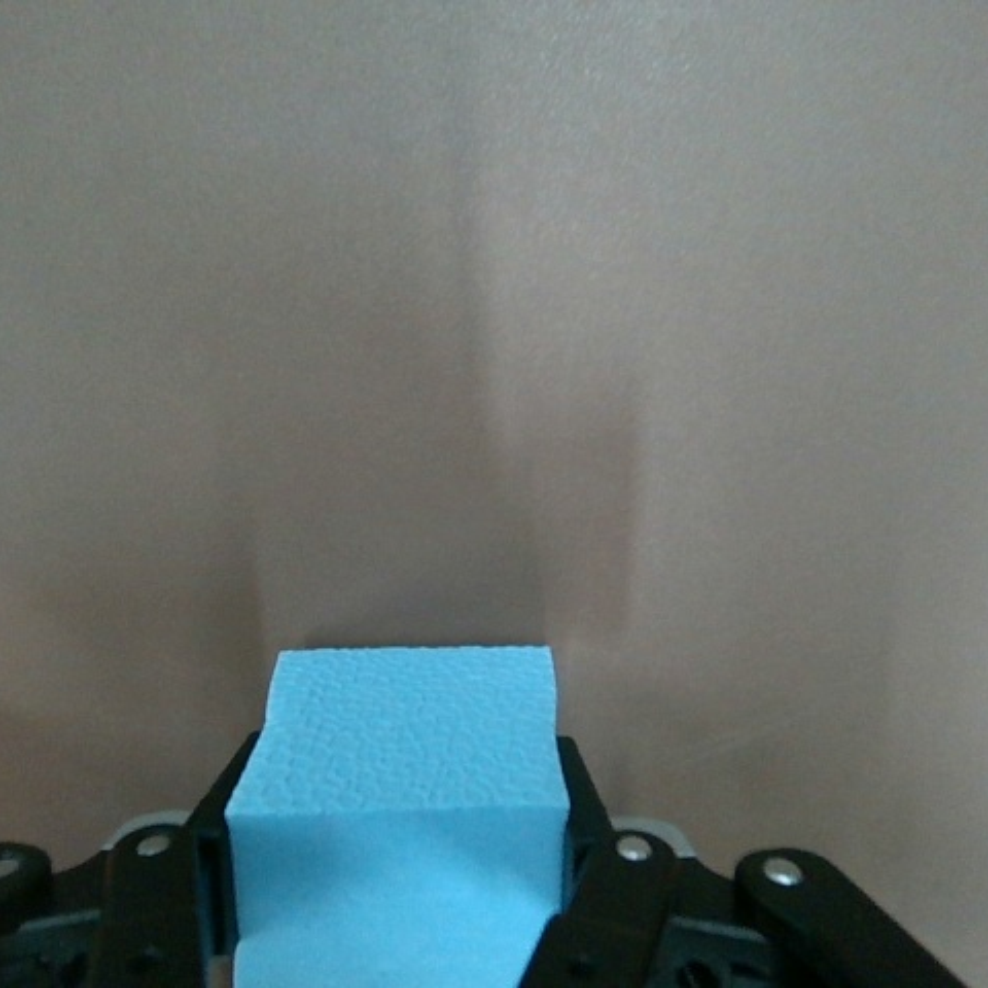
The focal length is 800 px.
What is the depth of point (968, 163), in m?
0.156
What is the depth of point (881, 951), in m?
0.092
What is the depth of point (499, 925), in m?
0.133
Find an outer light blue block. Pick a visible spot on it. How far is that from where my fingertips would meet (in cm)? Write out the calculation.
Where the fingertips would meet: pixel (411, 804), depth ≈ 16.4 cm
Outer light blue block: pixel (398, 812), depth ≈ 12.7 cm
Ahead = object depth - fingertip depth = 12.7 - 16.4 = -3.7 cm
Right of the fingertips ≈ 0.0 cm
Down from the fingertips ≈ -1.3 cm
Straight-line distance = sqrt(ahead^2 + right^2 + down^2) = sqrt((-3.7)^2 + 0.0^2 + (-1.3)^2) = 3.9 cm
